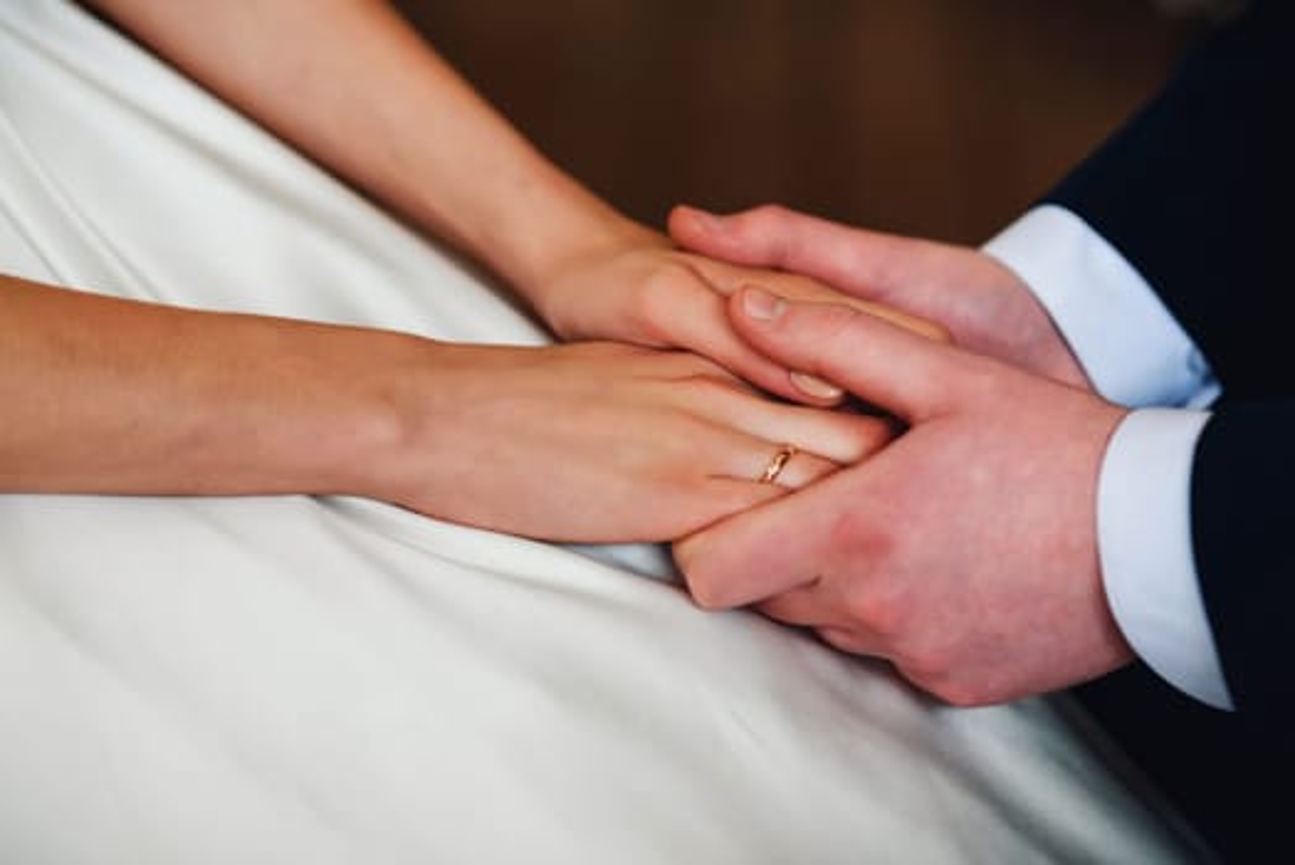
**Quick one: depth of the white dress shirt cuff @ 1157,549 in inches?**
23 inches

